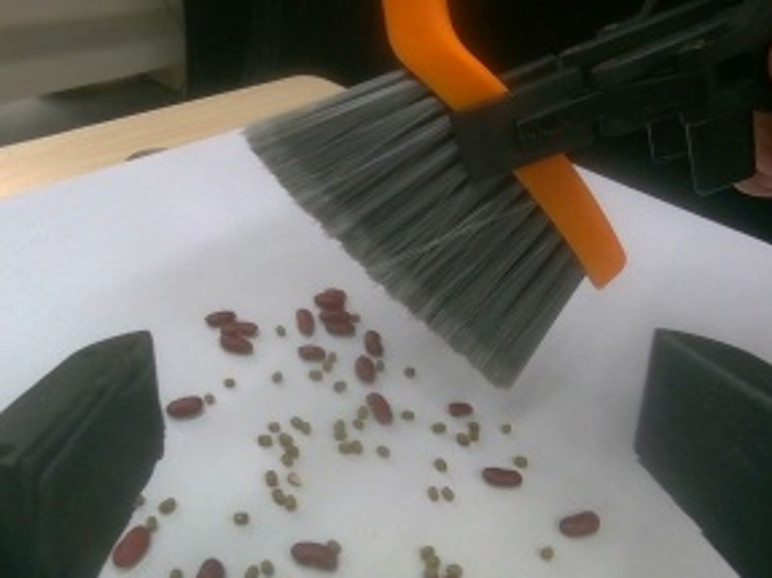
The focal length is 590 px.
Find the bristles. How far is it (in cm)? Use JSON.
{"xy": [445, 229], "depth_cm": 19.9}
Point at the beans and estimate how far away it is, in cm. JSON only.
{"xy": [337, 431], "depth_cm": 24.4}
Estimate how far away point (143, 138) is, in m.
0.467
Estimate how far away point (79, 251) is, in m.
0.315
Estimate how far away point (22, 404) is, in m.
0.070
